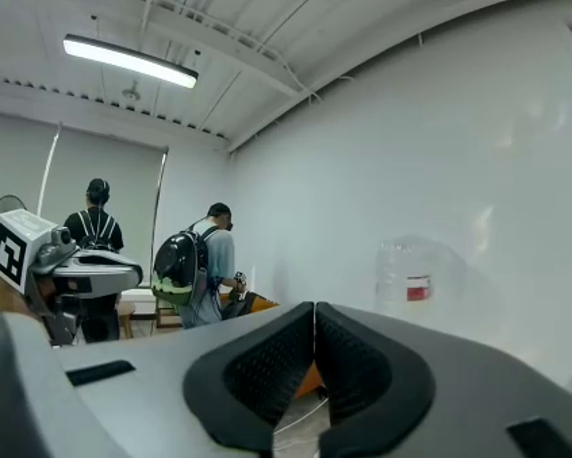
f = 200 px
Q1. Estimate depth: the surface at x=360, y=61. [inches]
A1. 44.0

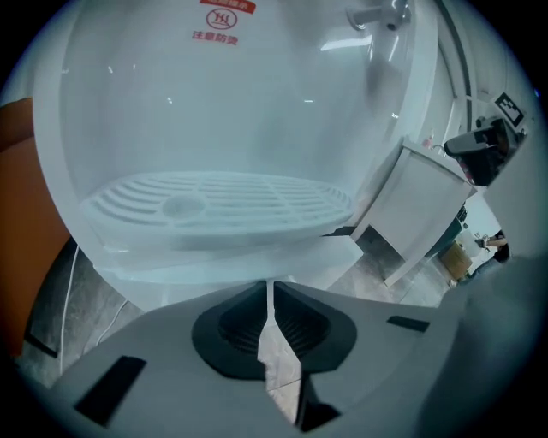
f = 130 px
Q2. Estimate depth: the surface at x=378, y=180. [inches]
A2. 26.9

